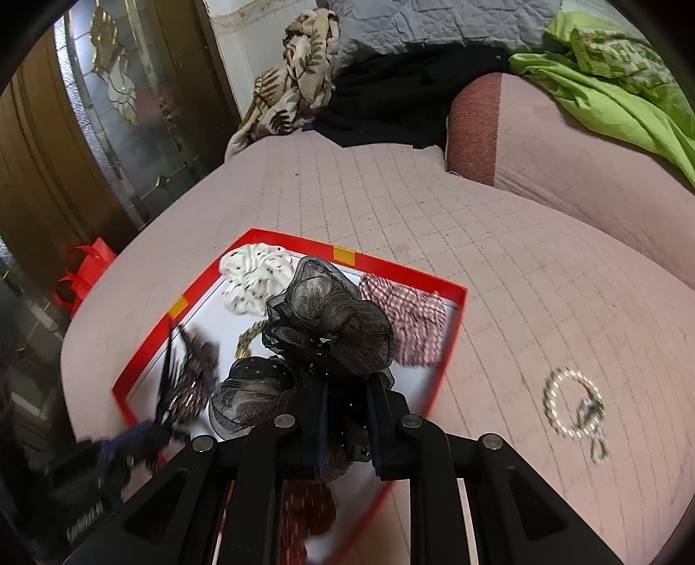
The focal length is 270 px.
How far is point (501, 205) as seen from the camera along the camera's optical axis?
33.7 centimetres

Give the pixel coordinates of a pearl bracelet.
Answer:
(573, 404)

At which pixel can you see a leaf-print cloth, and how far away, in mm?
[300, 73], 456 mm

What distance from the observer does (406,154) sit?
1.468ft

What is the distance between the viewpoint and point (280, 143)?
0.57 m

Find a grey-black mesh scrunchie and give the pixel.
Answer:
(329, 326)

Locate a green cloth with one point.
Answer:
[608, 78]

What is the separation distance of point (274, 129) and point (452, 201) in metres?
0.51

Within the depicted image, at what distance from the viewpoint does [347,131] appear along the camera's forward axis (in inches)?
19.65

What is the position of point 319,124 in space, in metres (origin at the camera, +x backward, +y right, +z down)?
(-0.570, -0.059, -0.443)

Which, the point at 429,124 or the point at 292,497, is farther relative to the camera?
the point at 429,124

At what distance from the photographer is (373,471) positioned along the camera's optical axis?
15.9 centimetres

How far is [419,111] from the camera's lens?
42.5 cm

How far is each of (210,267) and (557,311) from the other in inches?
15.23

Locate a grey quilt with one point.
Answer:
(434, 21)

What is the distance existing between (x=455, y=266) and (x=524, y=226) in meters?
0.15

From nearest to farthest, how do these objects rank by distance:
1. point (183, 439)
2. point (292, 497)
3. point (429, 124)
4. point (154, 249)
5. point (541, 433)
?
1. point (292, 497)
2. point (541, 433)
3. point (183, 439)
4. point (154, 249)
5. point (429, 124)

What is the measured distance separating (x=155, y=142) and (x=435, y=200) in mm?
942

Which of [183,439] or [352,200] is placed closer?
[183,439]

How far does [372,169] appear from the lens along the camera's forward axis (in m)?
0.42

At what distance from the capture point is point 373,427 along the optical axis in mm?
81

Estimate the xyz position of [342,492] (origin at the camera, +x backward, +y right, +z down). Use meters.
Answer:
(-0.152, -0.001, 0.134)
